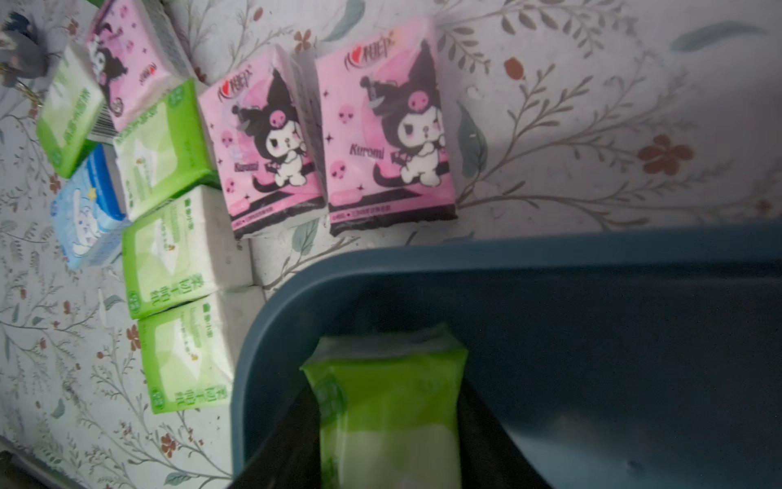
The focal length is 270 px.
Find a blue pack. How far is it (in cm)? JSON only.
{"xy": [91, 221], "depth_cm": 17.8}
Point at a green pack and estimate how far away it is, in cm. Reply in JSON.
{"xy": [164, 158], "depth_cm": 14.8}
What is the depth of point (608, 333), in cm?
10.1
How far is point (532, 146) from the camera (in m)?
0.113
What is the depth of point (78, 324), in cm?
23.7
